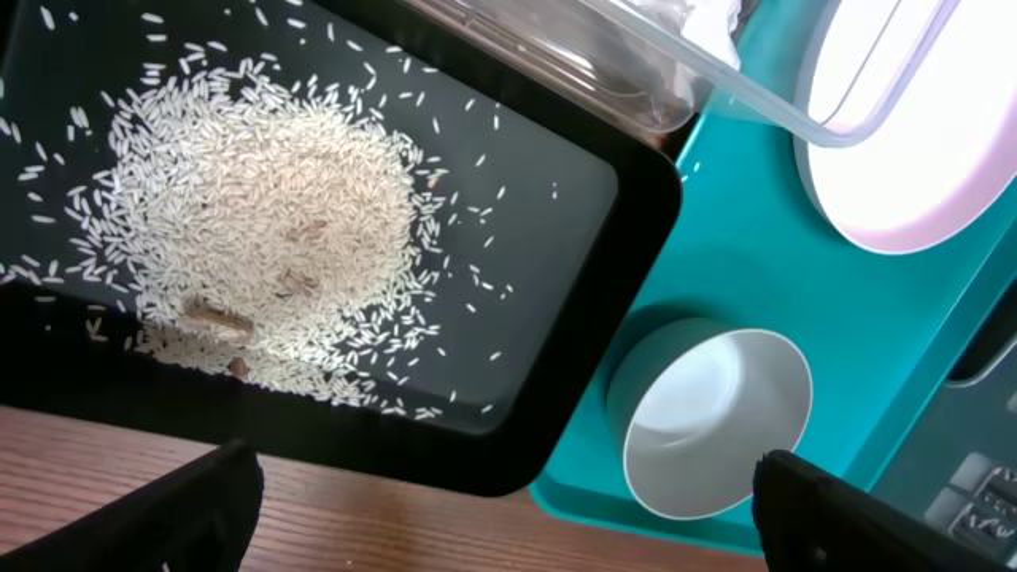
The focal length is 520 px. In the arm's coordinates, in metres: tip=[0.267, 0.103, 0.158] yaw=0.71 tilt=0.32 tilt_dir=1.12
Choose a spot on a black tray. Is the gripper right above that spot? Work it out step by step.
Black tray: at (580, 221)
Spot straight below the gripper: (406, 248)
Offset right in the image ≈ 0.090 m
Offset up in the image ≈ 0.008 m
Image right, in the arm's axes = (cos(yaw), sin(yaw)) = (cos(0.71), sin(0.71)) = (0.758, 0.652)
Image up, in the arm's axes = (-sin(yaw), cos(yaw)) = (-0.652, 0.758)
Move = offset right × image right + offset up × image up = 0.090 × (0.758, 0.652) + 0.008 × (-0.652, 0.758) = (0.063, 0.065) m
Goal = tip + move = (0.267, 0.103) + (0.063, 0.065) = (0.330, 0.168) m
Length of the move = √(0.063² + 0.065²) = 0.091 m
Lined up (within 0.02 m)? 0.091 ≥ 0.02, so no
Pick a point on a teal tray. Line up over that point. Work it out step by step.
Teal tray: at (881, 315)
Spot straight below the gripper: (406, 248)
Offset right in the image ≈ 0.328 m
Offset up in the image ≈ -0.070 m
Image right, in the arm's axes = (cos(yaw), sin(yaw)) = (cos(0.71), sin(0.71)) = (0.758, 0.652)
Image up, in the arm's axes = (-sin(yaw), cos(yaw)) = (-0.652, 0.758)
Move = offset right × image right + offset up × image up = 0.328 × (0.758, 0.652) + (-0.070) × (-0.652, 0.758) = (0.294, 0.161) m
Goal = tip + move = (0.267, 0.103) + (0.294, 0.161) = (0.561, 0.264) m
Length of the move = √(0.294² + 0.161²) = 0.335 m
Lined up before moving (within 0.02 m)? 0.335 ≥ 0.02, so no
